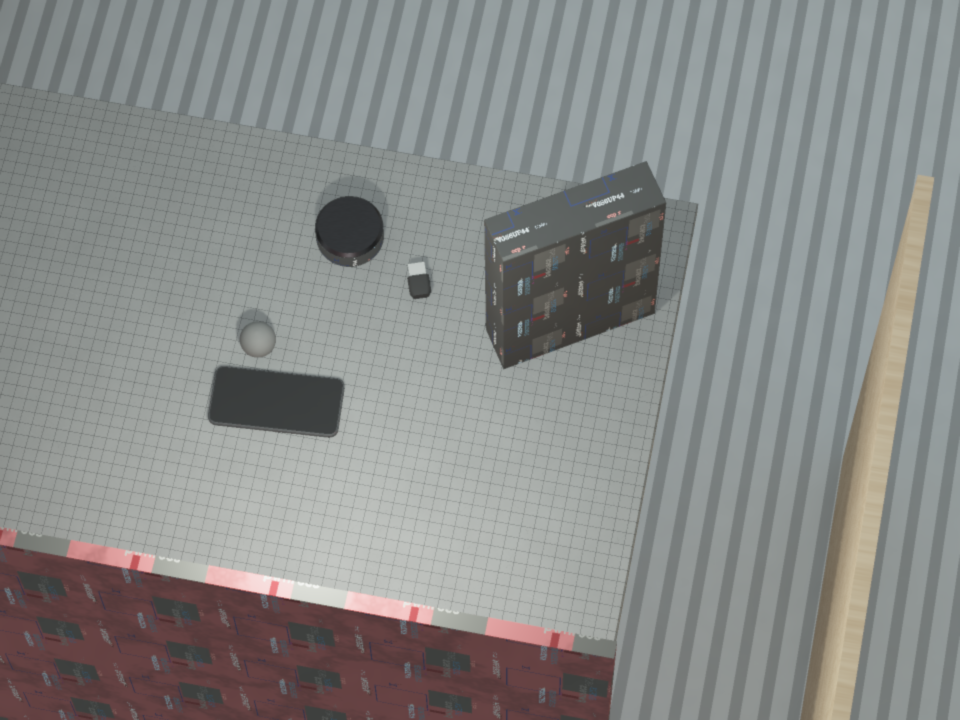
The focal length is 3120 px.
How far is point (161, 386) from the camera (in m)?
3.808
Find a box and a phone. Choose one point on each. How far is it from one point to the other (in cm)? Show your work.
Box: pixel (573, 264), depth ≈ 361.4 cm
Phone: pixel (276, 401), depth ≈ 379.0 cm
Difference across the image ≈ 39.1 cm
Depth difference = 379.0 - 361.4 = 17.6 cm
Straight-line distance = √(difference across the image² + depth difference²) = √(39.1² + 17.6²) = 42.9 cm
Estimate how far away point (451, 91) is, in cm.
482.3
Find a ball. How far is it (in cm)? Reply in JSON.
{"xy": [257, 339], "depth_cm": 378.5}
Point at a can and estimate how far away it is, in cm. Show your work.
Location: (349, 231)
Edges: (349, 196), (349, 266)
Size in pixels = 266 - 196 = 70 px
Actual size ≈ 8.9 cm
Distance from the camera = focal length × actual size / size in pixels = 3120 × 8.9 / 70 = 396.7 cm
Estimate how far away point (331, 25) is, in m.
4.872
